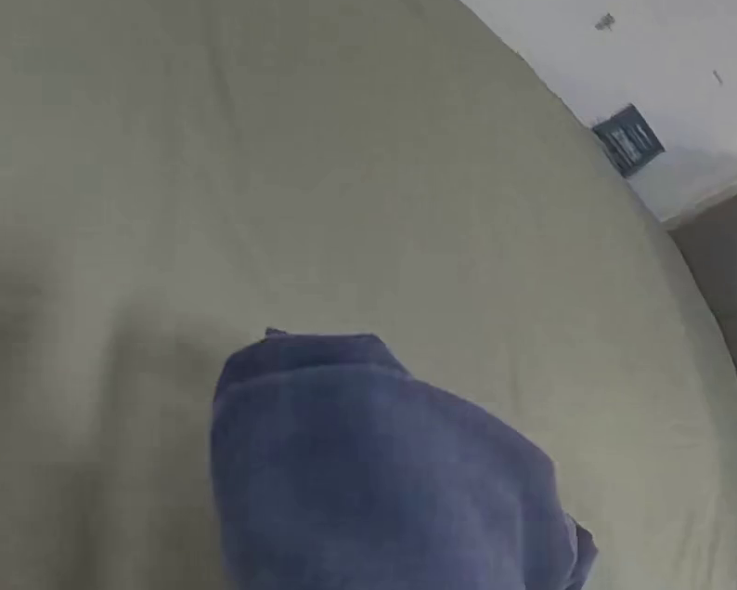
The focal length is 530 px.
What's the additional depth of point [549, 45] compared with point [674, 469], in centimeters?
52
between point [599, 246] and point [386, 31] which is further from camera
point [599, 246]
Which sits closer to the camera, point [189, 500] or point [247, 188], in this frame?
point [189, 500]
